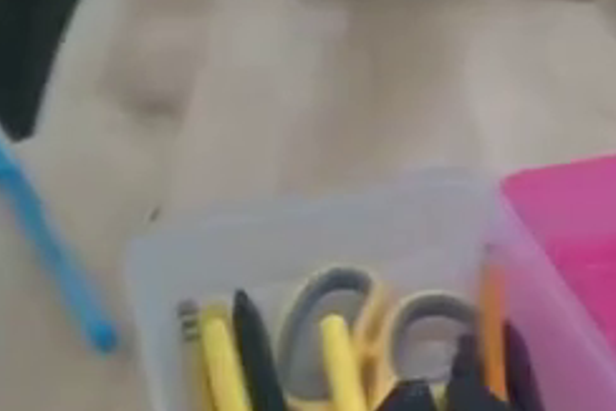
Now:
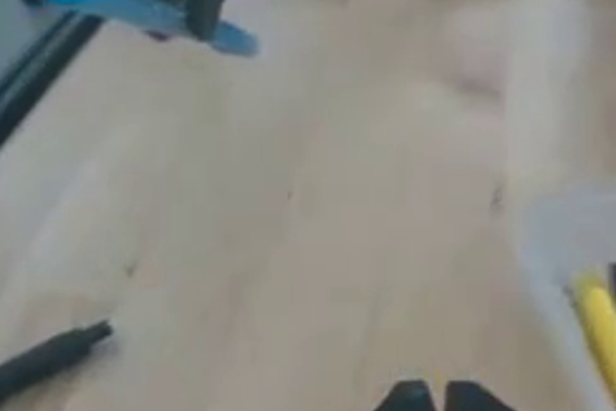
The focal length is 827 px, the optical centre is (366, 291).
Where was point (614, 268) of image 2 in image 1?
[239, 296]
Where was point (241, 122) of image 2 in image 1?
out of view
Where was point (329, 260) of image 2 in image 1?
out of view
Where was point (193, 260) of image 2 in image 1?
out of view
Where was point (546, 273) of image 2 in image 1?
[166, 307]
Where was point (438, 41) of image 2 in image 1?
[126, 57]
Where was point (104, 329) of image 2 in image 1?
out of view
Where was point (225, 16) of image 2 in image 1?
out of view
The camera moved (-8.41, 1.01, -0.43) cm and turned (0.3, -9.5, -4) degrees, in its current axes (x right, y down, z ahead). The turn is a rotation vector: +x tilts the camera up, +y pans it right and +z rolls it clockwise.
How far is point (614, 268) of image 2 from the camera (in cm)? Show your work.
Same point in image 1: (239, 296)
Lens distortion: small
Corrected for the turn = (239, 296) rotated by (-0.3, 9.5, 4) degrees = (377, 296)
Disparity in x = 377 - 614 = -237 px
Pixels from centre = 377 - 366 = 11 px
Depth = (focal length · move right - pixels from centre · move ahead) / disparity = (827 · (-8.41) - 11 · (-0.43)) / (-237) = (-6955.07 - (-4.73)) / (-237) = -6950.34 / (-237) = 29.3 cm
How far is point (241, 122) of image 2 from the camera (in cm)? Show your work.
Same point in image 1: out of view, so can't triangulate
Depth ≈ 39.6 cm
